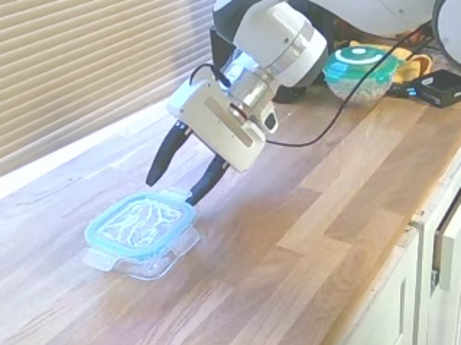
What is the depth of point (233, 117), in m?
0.887
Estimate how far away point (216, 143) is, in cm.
87.4
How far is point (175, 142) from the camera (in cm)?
82.8
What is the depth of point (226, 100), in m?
0.861
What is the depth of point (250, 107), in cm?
87.0
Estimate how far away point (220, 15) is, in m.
0.778
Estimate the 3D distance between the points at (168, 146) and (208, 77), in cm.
11.7
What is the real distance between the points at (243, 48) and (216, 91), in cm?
8.3
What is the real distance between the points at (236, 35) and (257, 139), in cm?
21.3
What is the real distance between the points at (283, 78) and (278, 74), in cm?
1.1
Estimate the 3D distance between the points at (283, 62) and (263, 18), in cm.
7.0
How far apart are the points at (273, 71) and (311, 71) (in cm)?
5.4
